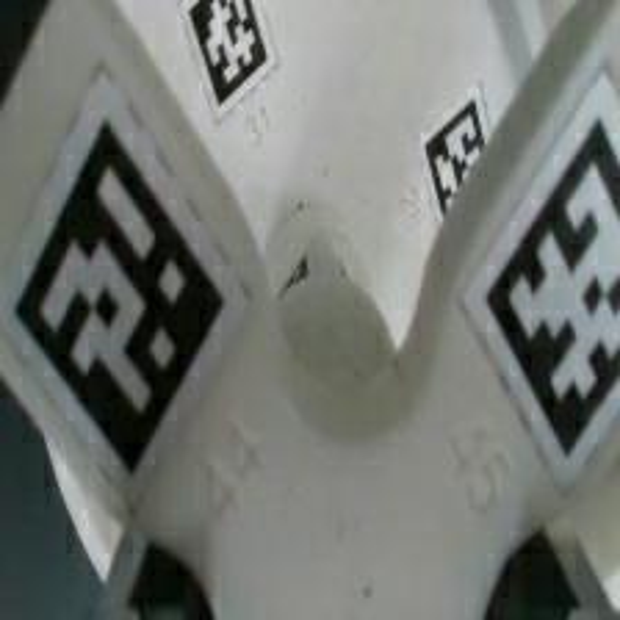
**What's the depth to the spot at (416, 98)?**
approx. 16.3cm

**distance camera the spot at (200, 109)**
approx. 16.1cm

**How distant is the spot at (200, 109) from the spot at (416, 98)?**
approx. 8.0cm

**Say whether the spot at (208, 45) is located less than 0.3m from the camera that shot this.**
yes

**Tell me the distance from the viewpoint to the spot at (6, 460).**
approx. 18.1cm

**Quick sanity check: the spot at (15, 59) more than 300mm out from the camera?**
no

